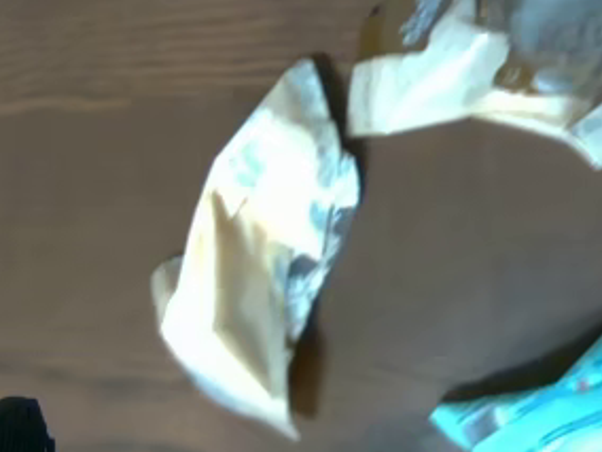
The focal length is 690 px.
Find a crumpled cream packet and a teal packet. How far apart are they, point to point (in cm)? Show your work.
Crumpled cream packet: pixel (263, 257), depth ≈ 40.9 cm
Teal packet: pixel (581, 438), depth ≈ 31.7 cm
Gap in the image plane ≈ 17.8 cm
Depth gap = 40.9 - 31.7 = 9.2 cm
Straight-line distance = sqrt(gap in the image plane^2 + depth gap^2) = sqrt(17.8^2 + 9.2^2) = 20.0 cm
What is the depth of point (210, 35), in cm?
47.6
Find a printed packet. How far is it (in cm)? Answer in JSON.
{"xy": [560, 26], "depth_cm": 36.5}
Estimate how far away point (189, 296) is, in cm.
38.0
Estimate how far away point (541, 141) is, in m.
0.389
